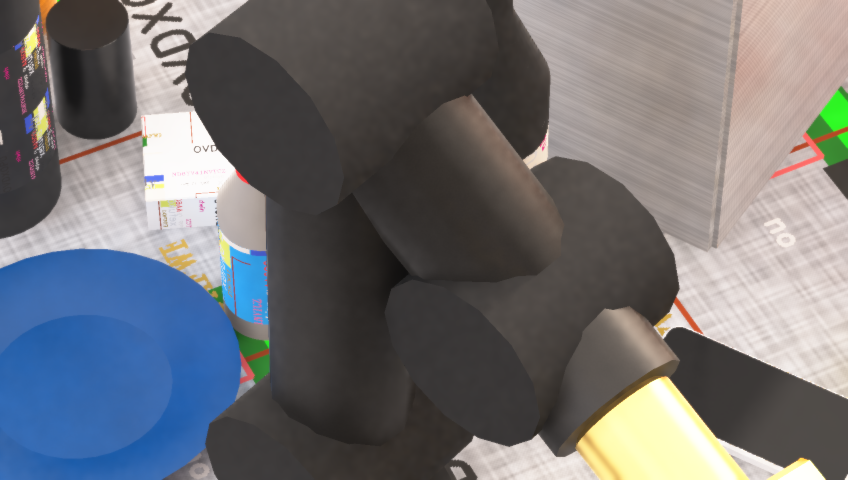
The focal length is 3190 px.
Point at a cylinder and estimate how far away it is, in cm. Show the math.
Location: (91, 67)
Endpoints: (51, 72), (132, 64)
Span in the image = √((132 - 51)² + (72 - 64)²) = 81 px
True span ≈ 5.1 cm
Depth = focal length × true span / span in the image = 3190 × 5.1 / 81 = 200.9 cm
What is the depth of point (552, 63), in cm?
191.5
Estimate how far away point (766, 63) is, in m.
1.883
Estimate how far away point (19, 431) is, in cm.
185.5
